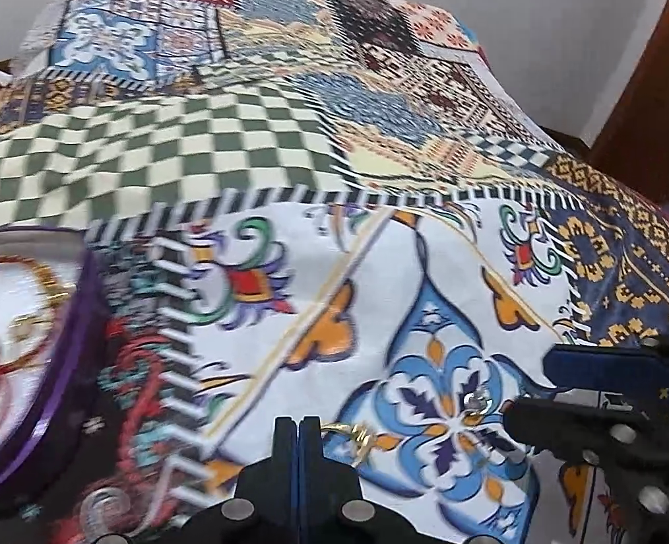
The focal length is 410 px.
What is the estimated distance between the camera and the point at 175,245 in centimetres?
15.4

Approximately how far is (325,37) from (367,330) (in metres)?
0.490

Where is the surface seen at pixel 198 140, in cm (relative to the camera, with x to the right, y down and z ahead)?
(-6.3, -6.4, 17.8)

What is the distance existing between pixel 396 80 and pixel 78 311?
51.6 centimetres

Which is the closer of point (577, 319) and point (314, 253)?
point (314, 253)

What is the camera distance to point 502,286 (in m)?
0.179

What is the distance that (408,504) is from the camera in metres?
0.114

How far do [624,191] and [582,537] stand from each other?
0.807 ft

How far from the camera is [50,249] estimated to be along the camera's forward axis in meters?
0.119

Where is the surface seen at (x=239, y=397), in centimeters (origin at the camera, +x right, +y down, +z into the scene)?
(-3.1, 4.1, 12.7)

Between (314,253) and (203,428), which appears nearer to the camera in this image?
(203,428)

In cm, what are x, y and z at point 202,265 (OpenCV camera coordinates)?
(-5.1, -0.3, 15.1)

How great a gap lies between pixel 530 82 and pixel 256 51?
1710 millimetres

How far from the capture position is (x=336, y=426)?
0.129 meters

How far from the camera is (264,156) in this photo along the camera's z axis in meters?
0.178

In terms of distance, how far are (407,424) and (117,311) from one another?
11.8 cm

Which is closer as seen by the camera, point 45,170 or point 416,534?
point 416,534

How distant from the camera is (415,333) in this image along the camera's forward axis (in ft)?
0.510

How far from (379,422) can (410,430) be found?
13 millimetres

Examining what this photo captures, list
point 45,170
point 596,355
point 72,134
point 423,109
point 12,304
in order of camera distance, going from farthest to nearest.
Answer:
point 423,109, point 72,134, point 45,170, point 596,355, point 12,304

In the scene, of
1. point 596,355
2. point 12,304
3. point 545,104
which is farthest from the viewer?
point 545,104

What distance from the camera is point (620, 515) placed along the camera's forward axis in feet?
0.404

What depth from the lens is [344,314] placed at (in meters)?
0.152
